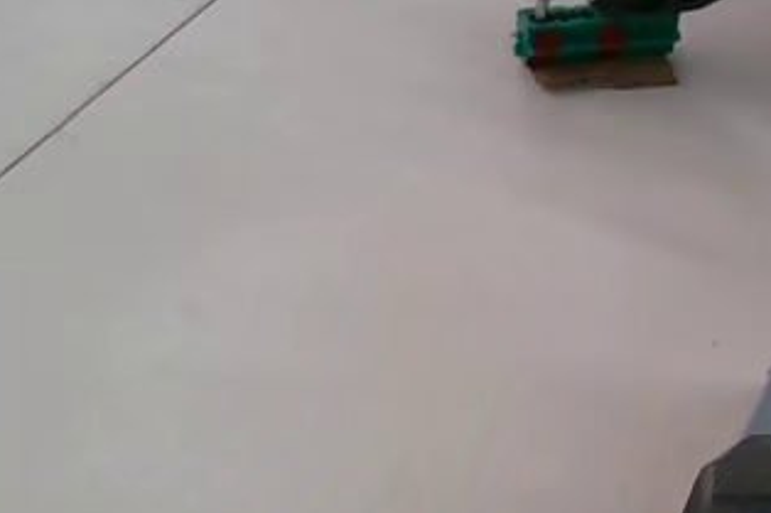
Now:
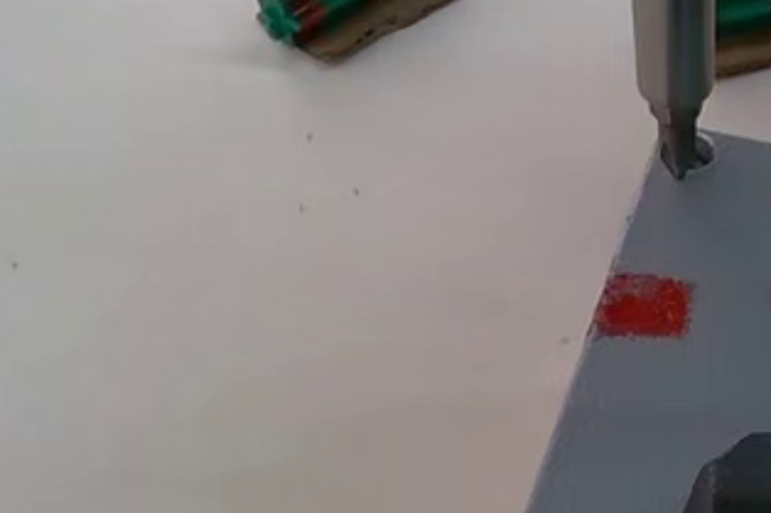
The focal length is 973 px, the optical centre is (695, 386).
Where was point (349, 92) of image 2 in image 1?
[576, 129]
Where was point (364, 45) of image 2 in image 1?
[579, 89]
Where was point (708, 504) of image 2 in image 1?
on the gripper
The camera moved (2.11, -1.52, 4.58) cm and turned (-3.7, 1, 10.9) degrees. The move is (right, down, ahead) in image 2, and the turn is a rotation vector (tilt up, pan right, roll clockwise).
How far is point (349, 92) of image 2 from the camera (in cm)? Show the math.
In image 1: (576, 129)
Lens distortion: small
With the camera's turn undone = (576, 129) rotated by (3.7, -1, -10.9) degrees = (503, 90)
Disparity in x = 503 - 349 = 154 px
Pixels from centre = 503 - 695 = -192 px
Depth = (focal length · move right - pixels from centre · move ahead) / disparity = (973 · 2.11 - (-192) · 4.58) / 154 = (2053.03 - (-879.36)) / 154 = 2932.39 / 154 = 19.0 cm
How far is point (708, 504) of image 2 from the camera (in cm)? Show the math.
In image 1: it moves with the camera, so can't triangulate
Depth ≈ 8.4 cm
